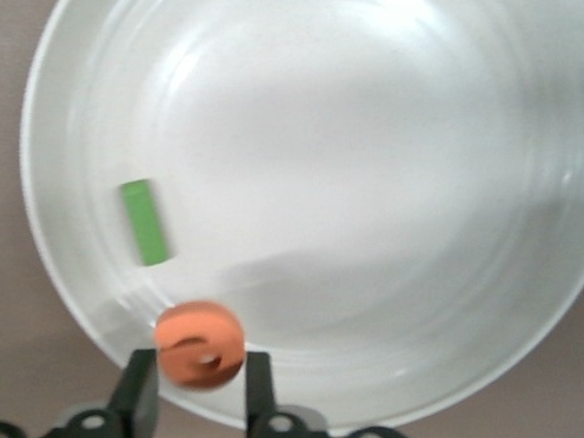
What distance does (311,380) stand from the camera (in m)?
0.21

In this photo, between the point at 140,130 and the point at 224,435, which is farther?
the point at 224,435

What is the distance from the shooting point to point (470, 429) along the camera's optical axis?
23.4cm

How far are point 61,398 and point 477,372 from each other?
16.4 centimetres

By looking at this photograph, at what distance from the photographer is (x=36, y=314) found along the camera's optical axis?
8.12 inches

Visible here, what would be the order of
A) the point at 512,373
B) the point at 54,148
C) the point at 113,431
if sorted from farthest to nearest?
1. the point at 512,373
2. the point at 54,148
3. the point at 113,431

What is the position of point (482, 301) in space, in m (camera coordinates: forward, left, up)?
(0.205, -0.069, -0.030)

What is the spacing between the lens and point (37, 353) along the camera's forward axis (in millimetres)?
211

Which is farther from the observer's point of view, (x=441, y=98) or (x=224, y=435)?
(x=224, y=435)

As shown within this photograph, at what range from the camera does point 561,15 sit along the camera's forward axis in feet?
0.56

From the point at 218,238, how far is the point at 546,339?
136 millimetres

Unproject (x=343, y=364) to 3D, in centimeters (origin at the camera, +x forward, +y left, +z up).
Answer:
(21.2, -1.9, -5.6)

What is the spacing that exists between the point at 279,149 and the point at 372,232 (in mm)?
46

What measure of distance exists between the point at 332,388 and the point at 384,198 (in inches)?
2.99

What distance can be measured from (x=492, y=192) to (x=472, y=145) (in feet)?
0.06

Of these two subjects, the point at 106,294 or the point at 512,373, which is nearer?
the point at 106,294

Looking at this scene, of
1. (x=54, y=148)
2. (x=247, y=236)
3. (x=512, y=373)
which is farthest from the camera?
(x=512, y=373)

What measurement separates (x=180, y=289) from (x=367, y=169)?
8.3 cm

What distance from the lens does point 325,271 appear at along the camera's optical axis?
20.5 centimetres

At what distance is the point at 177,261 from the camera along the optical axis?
7.84 inches

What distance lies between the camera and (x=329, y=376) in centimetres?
21.1

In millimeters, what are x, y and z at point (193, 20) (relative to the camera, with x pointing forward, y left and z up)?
(175, 33, 67)

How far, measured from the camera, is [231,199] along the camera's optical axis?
0.20 m
